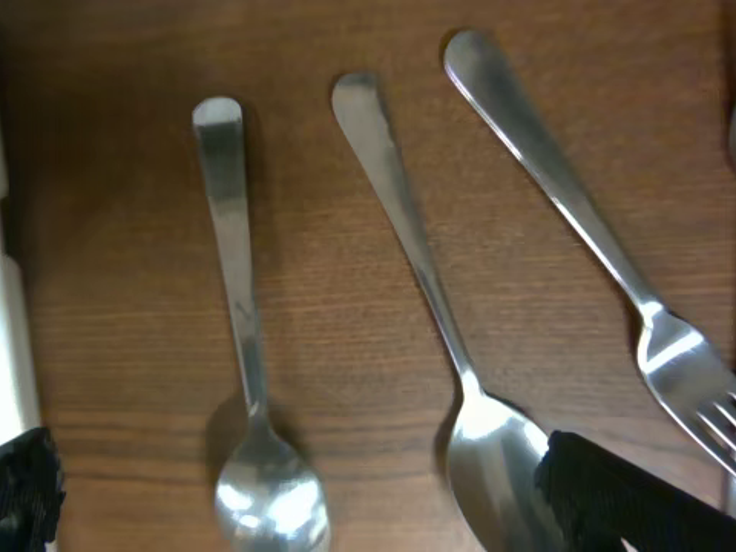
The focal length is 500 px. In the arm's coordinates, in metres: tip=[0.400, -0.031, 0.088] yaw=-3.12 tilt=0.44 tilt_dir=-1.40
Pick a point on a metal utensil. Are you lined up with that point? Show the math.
Metal utensil: at (270, 508)
Spot straight below the gripper: (318, 366)
Gap right in the picture ≈ -0.018 m
Gap up in the picture ≈ -0.053 m
Picture right, in the arm's axes = (cos(yaw), sin(yaw)) = (cos(-3.12), sin(-3.12)) = (-1.000, -0.022)
Picture up, in the arm's axes = (-sin(yaw), cos(yaw)) = (0.022, -1.000)
Move = gap right · picture right + gap up · picture up = -0.018 · (-1.000, -0.022) + (-0.053) · (0.022, -1.000) = (0.017, 0.053) m
Goal = tip + move = (0.400, -0.031) + (0.017, 0.053) = (0.417, 0.022) m
Length of the move = √(0.017² + 0.053²) = 0.056 m
Lined up (within 0.02 m)? 0.056 ≥ 0.02, so no
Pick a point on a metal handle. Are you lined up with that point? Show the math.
Metal handle: at (476, 63)
Spot straight below the gripper: (318, 366)
Gap right in the picture ≈ 0.058 m
Gap up in the picture ≈ 0.114 m
Picture right, in the arm's axes = (cos(yaw), sin(yaw)) = (cos(-3.12), sin(-3.12)) = (-1.000, -0.022)
Picture up, in the arm's axes = (-sin(yaw), cos(yaw)) = (0.022, -1.000)
Move = gap right · picture right + gap up · picture up = 0.058 · (-1.000, -0.022) + 0.114 · (0.022, -1.000) = (-0.055, -0.115) m
Goal = tip + move = (0.400, -0.031) + (-0.055, -0.115) = (0.345, -0.146) m
Length of the move = √((-0.055)² + (-0.115)²) = 0.127 m
Lined up (within 0.02 m)? 0.127 ≥ 0.02, so no
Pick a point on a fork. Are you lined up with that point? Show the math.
Fork: at (704, 397)
Spot straight below the gripper: (318, 366)
Gap right in the picture ≈ 0.140 m
Gap up in the picture ≈ -0.008 m
Picture right, in the arm's axes = (cos(yaw), sin(yaw)) = (cos(-3.12), sin(-3.12)) = (-1.000, -0.022)
Picture up, in the arm's axes = (-sin(yaw), cos(yaw)) = (0.022, -1.000)
Move = gap right · picture right + gap up · picture up = 0.140 · (-1.000, -0.022) + (-0.008) · (0.022, -1.000) = (-0.140, 0.005) m
Goal = tip + move = (0.400, -0.031) + (-0.140, 0.005) = (0.260, -0.026) m
Length of the move = √((-0.140)² + 0.005²) = 0.140 m
Lined up (within 0.02 m)? 0.140 ≥ 0.02, so no
